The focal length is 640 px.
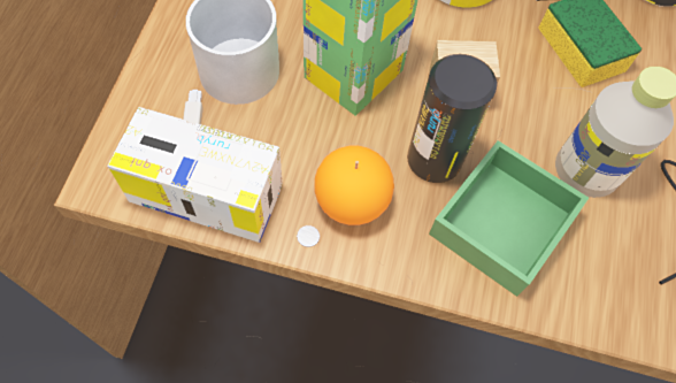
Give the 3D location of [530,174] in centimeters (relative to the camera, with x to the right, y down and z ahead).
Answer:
(17.5, -1.6, 59.3)

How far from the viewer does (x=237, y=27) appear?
0.66 meters

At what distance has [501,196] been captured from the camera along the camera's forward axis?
1.988 feet

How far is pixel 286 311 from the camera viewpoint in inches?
59.38

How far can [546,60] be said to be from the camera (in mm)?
681

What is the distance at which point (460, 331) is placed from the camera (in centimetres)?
150.6

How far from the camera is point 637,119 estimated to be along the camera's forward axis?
1.691ft

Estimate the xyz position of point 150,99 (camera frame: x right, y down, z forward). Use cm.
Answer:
(-19.3, -9.4, 64.2)

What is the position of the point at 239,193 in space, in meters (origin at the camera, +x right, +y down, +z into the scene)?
(-0.081, 0.002, 0.519)

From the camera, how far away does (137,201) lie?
1.913ft

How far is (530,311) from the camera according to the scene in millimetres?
562

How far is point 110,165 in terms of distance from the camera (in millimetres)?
526
